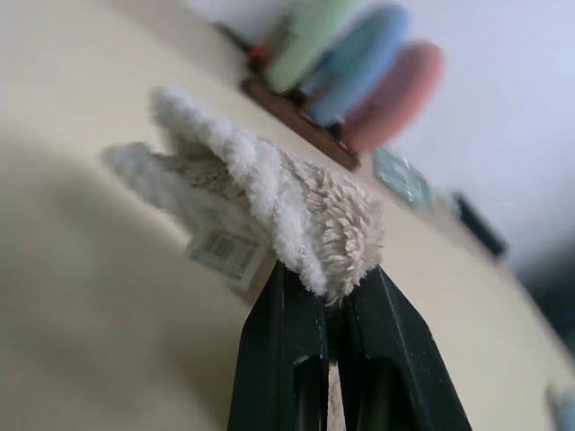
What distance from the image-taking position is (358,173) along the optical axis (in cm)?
58.2

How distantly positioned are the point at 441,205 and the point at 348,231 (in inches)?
31.94

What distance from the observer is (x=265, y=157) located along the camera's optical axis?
7.9 centimetres

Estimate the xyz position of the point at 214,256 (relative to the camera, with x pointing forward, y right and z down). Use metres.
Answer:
(0.102, -0.021, 0.011)

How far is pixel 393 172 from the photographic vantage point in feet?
2.13

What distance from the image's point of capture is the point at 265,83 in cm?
46.0

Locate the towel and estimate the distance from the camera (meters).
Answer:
(305,215), 0.072 meters

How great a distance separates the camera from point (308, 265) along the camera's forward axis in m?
0.07

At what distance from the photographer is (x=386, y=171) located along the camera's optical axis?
2.110ft

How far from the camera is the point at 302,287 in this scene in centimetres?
6.8

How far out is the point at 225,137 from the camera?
0.264 feet

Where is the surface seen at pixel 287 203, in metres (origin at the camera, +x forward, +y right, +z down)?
(0.073, 0.000, -0.003)

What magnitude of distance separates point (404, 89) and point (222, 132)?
0.41 m

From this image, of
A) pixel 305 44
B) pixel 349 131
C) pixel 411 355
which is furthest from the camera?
pixel 349 131

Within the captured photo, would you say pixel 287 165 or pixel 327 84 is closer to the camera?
pixel 287 165

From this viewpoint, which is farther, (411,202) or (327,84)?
(411,202)

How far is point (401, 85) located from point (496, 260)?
0.56 meters

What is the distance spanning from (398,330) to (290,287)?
0.02 metres
